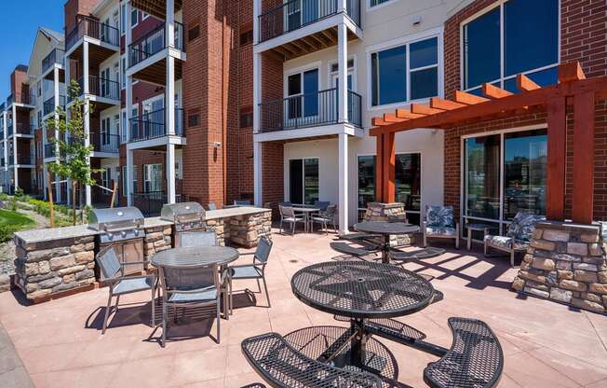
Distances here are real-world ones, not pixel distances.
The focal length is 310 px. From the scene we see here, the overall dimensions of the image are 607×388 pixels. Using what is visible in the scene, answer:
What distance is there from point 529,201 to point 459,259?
2.05 meters

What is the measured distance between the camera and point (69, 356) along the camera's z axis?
291 centimetres

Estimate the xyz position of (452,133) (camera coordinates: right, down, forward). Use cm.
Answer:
(387, -156, 802)

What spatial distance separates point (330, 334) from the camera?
3027mm

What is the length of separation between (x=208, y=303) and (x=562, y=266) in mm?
4490

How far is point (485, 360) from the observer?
6.48 ft

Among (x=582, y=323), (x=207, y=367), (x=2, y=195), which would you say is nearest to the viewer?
(x=207, y=367)

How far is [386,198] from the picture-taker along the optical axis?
766 centimetres

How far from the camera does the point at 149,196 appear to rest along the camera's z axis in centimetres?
1309

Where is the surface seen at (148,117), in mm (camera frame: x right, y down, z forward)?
(-6934, -3436, 13852)

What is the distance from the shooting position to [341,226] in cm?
876

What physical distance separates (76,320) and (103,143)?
17.6m

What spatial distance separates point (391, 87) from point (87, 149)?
8.33m

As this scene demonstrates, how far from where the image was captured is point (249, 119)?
11.4 meters

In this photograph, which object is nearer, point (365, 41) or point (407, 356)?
point (407, 356)

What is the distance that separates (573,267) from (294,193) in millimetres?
8530

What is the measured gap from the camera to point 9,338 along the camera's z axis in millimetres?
3236

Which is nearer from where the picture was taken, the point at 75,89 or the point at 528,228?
the point at 528,228

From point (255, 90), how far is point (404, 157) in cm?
541

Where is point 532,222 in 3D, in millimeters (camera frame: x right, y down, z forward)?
(4247, 528, 5754)

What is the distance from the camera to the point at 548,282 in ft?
13.7

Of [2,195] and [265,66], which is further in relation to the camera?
[2,195]

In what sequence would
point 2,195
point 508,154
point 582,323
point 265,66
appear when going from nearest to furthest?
point 582,323 → point 508,154 → point 265,66 → point 2,195
